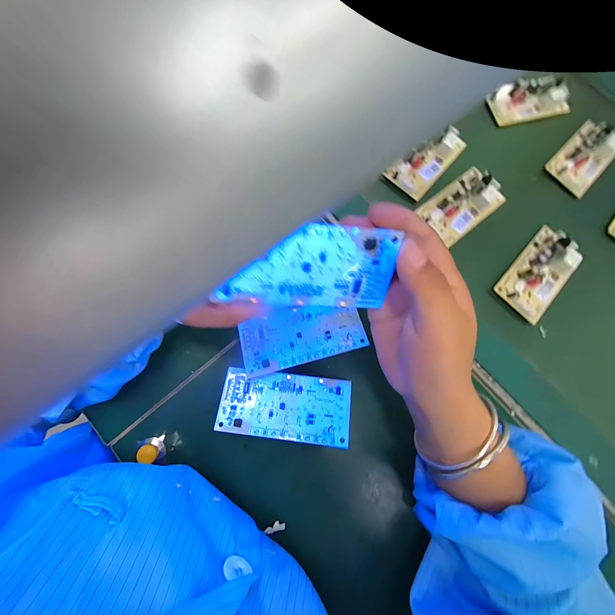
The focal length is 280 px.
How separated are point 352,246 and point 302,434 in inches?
6.49

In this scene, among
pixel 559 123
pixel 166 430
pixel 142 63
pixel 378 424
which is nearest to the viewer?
pixel 142 63

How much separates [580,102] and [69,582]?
2.247ft

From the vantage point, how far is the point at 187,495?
0.646ft

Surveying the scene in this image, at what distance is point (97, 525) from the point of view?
15.5 cm

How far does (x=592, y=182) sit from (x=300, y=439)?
0.467m

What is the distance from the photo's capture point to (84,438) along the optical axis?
0.241 m

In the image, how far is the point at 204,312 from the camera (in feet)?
0.599

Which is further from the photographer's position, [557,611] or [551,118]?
[551,118]

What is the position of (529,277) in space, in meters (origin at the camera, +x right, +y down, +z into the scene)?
(0.241, -0.033, 0.306)

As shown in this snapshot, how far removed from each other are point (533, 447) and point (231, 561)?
0.217m

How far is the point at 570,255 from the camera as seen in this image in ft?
1.010

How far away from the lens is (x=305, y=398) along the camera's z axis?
25.3 centimetres

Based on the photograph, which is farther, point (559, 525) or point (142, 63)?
point (559, 525)

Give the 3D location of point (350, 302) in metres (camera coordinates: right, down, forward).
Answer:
(0.030, -0.004, 0.194)

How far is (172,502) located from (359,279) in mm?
188

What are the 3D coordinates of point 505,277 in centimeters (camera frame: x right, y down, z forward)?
(21.9, -3.3, 31.0)

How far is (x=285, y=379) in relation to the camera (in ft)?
0.854

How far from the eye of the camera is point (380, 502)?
10.41 inches

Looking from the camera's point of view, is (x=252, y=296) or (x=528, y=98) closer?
(x=252, y=296)

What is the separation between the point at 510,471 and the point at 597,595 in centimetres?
9.3

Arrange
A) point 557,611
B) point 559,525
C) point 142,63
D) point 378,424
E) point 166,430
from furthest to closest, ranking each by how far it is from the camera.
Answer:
1. point 378,424
2. point 166,430
3. point 557,611
4. point 559,525
5. point 142,63

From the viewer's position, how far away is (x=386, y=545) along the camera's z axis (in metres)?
0.249
